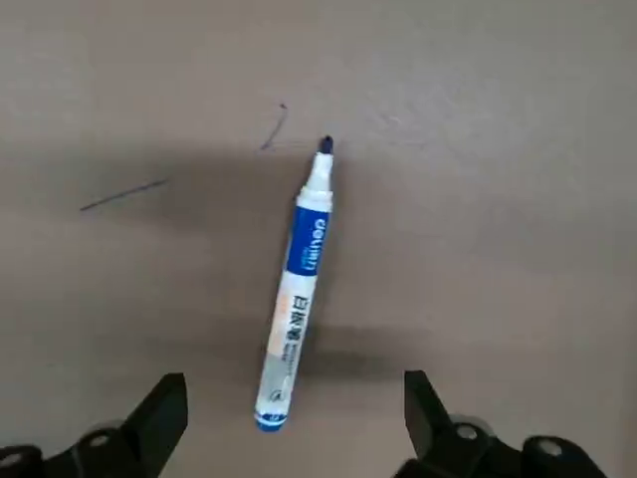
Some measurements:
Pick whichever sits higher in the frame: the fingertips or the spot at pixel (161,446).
the fingertips
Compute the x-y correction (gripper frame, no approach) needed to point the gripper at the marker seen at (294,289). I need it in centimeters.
0.2cm left, 3.3cm up
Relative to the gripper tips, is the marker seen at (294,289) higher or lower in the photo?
higher
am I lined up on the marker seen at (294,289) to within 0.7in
nope
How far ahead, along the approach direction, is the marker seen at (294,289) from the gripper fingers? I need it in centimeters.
1.3cm
